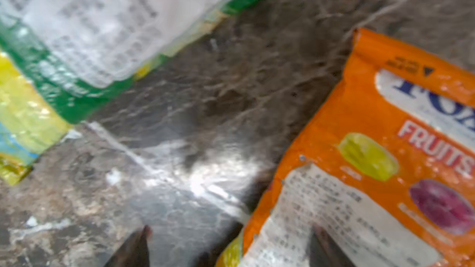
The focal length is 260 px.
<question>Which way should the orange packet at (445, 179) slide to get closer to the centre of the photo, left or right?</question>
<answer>left</answer>
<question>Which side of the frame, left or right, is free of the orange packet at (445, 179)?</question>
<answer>left</answer>
